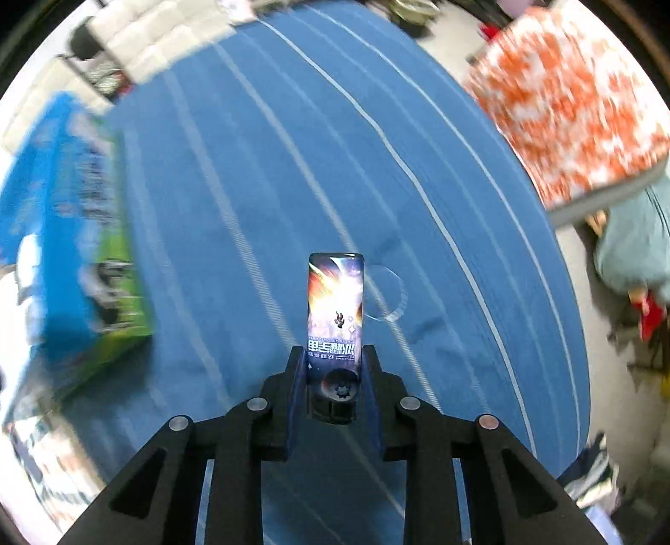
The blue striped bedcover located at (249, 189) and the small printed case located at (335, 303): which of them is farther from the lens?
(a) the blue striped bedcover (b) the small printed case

(a) the blue striped bedcover

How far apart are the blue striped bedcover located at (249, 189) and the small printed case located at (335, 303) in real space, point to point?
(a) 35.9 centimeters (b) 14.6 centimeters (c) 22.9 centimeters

(b) 14.6 centimeters

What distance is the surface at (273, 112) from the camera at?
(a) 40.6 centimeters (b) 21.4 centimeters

(b) 21.4 centimeters

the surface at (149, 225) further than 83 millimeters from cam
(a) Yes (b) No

(a) Yes

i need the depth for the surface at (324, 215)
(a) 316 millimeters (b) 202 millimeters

(b) 202 millimeters

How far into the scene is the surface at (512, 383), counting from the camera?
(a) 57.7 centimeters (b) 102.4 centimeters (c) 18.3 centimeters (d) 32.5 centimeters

(c) 18.3 centimeters

